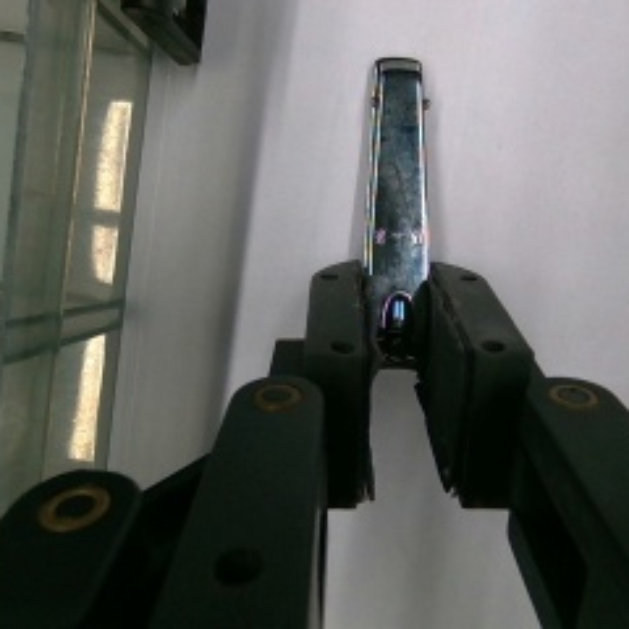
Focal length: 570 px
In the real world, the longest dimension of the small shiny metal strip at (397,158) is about 5 centimeters.
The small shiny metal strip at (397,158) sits 9 centimeters from the camera.
